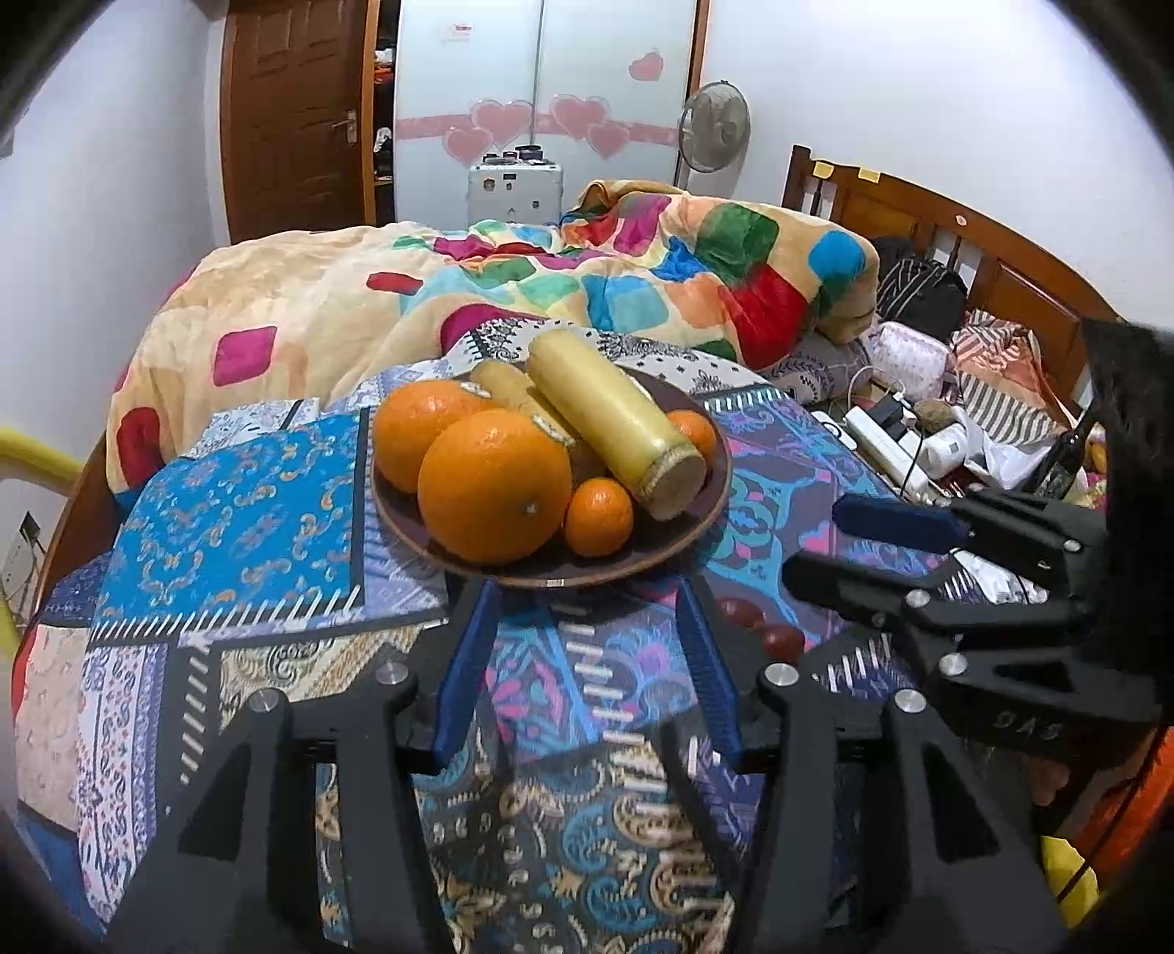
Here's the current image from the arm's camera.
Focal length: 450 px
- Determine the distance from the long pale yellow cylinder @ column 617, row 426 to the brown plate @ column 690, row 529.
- 5.6 centimeters
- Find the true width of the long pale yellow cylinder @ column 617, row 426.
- 3.6 centimeters
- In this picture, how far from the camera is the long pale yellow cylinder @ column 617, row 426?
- 19.0 centimeters
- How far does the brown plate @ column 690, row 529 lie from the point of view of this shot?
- 19.5 centimeters
